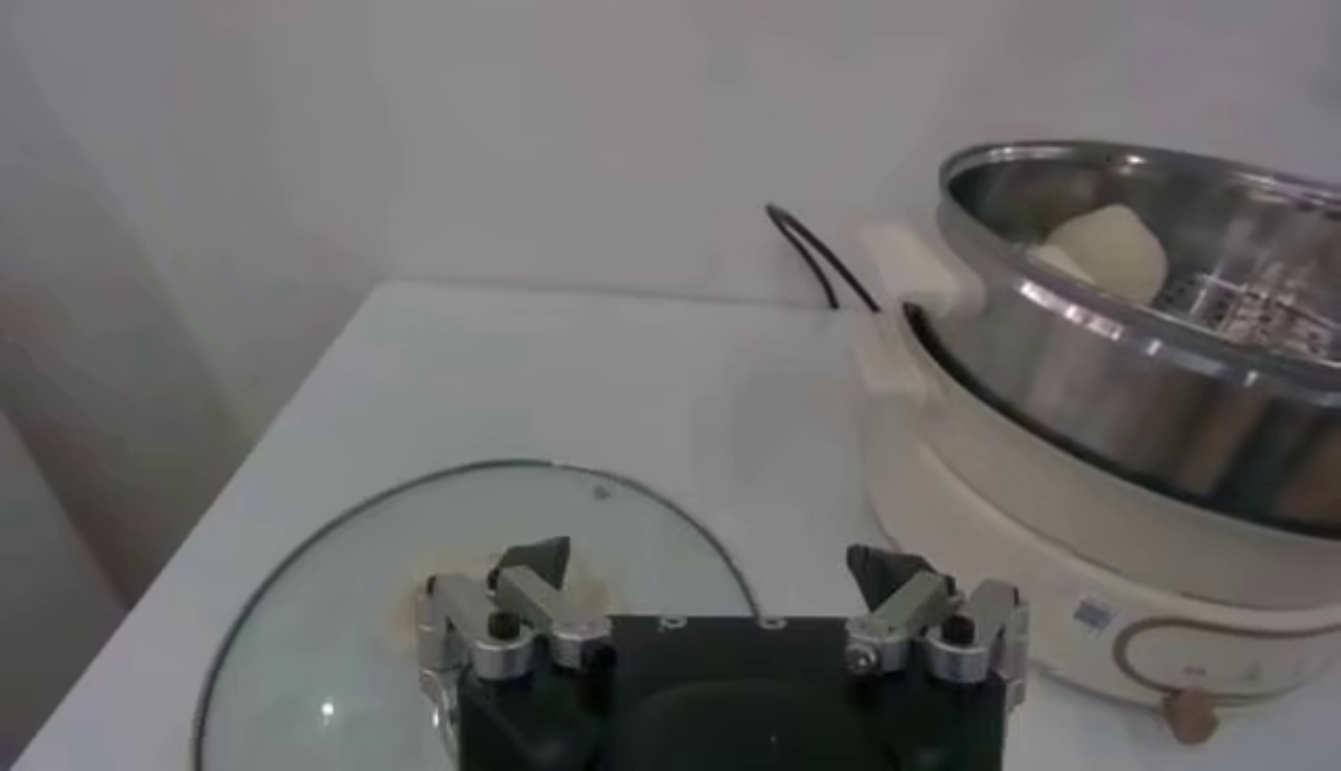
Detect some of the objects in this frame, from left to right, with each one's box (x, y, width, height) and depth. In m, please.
- glass pot lid: [193, 461, 561, 310], 0.347 m
- black power cord: [765, 203, 115, 109], 0.656 m
- white electric cooker: [857, 218, 484, 490], 0.330 m
- metal steamer pot: [903, 142, 438, 396], 0.268 m

